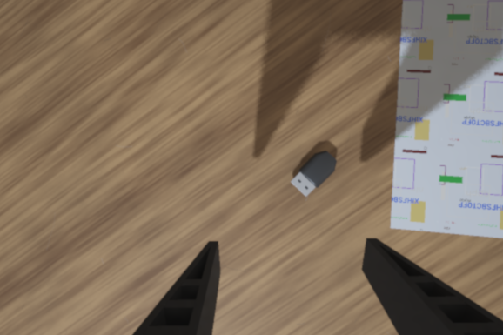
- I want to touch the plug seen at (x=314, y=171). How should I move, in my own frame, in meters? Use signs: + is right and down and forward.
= [0.02, -0.02, 0.05]
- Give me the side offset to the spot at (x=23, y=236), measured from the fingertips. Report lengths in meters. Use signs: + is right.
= -0.19
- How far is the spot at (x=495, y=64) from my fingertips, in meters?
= 0.18
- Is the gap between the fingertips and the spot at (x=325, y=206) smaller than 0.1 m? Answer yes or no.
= yes
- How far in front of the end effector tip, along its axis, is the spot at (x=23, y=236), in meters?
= 0.06
